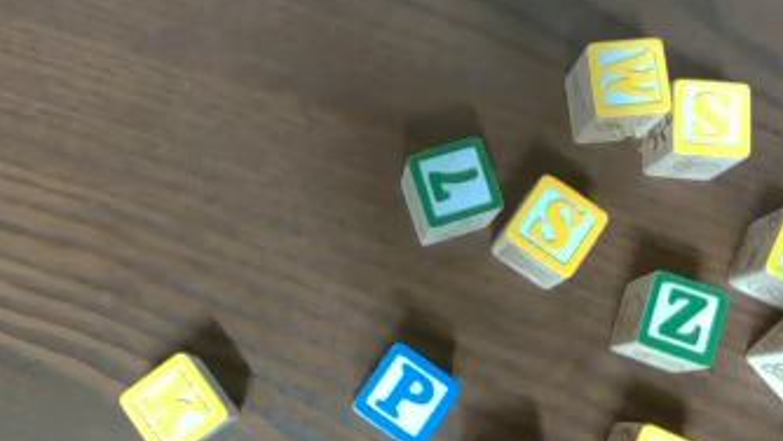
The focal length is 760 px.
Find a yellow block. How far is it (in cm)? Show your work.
Pixel: (176, 404)
Opposite edges: (141, 432), (213, 379)
Span in pixels = sqrt((213 - 141)^2 + (432 - 379)^2) = 89 px
Actual span: about 3.2 cm
Distance from the camera = focal length * actual span / span in pixels = 760 * 3.2 / 89 = 27.3 cm
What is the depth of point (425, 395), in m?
0.280
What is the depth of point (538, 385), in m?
0.311
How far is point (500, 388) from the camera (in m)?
0.311
